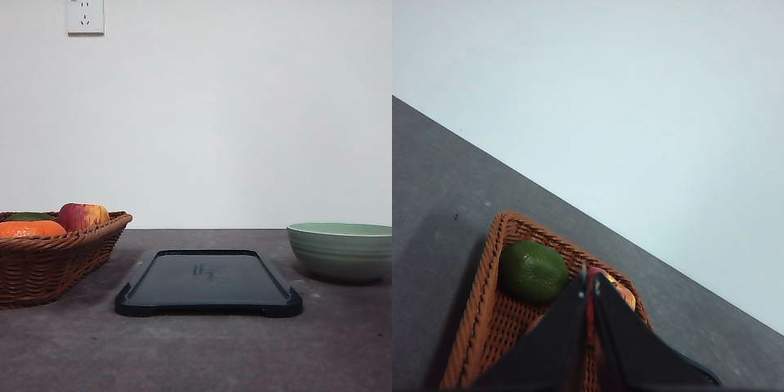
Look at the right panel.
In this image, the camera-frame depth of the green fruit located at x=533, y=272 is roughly 365mm.
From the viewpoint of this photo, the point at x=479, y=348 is 247mm away.
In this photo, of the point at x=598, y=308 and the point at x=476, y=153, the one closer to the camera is the point at x=598, y=308.
